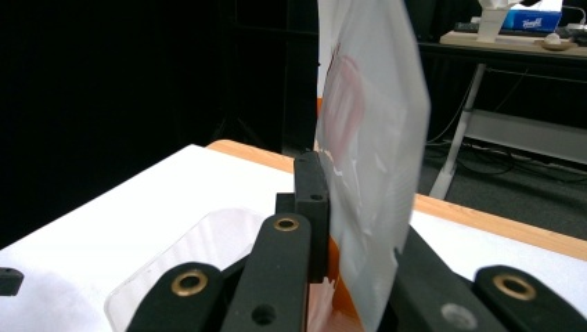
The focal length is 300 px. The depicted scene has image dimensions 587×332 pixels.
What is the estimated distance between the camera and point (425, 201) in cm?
45.2

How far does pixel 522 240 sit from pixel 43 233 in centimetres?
60.4

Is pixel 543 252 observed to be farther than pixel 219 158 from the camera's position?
No

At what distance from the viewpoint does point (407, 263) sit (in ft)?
0.197

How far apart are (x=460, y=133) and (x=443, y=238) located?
132.2 centimetres

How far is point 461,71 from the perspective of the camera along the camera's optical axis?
163.7 centimetres

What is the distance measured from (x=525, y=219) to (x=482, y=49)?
940 millimetres

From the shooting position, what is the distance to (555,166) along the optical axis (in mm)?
1709

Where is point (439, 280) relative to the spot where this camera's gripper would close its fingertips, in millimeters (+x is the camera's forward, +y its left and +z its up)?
(-57, -18, -15)

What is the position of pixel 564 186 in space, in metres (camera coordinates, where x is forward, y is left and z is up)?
(1.595, -1.448, -0.109)

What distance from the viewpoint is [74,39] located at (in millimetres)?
817

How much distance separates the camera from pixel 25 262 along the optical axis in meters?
0.339

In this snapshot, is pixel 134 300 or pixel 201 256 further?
pixel 201 256

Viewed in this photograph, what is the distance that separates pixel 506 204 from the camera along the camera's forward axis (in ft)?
4.861

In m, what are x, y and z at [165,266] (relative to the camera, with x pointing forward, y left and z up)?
(0.237, 0.101, -0.080)

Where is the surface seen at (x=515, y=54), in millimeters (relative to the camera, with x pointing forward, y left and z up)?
(836, -624, 312)

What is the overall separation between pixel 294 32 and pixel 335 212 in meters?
1.243

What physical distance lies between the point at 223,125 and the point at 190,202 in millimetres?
1119

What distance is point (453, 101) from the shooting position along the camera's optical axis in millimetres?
1718

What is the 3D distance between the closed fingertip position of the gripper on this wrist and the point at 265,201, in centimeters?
32.2

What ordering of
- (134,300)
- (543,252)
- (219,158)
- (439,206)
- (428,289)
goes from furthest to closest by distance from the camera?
(219,158)
(439,206)
(543,252)
(134,300)
(428,289)

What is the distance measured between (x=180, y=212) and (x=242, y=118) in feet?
4.204

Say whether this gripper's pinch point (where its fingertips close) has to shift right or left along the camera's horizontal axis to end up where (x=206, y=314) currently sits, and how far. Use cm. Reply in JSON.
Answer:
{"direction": "left", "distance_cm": 2.3}

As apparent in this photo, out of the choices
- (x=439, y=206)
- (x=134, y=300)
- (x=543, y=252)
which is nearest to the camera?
(x=134, y=300)

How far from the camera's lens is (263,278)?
5.6 cm

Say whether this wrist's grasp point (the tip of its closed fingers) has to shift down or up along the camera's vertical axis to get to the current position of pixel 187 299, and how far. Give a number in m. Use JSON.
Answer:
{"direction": "down", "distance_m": 0.017}

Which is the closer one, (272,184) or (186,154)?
(272,184)
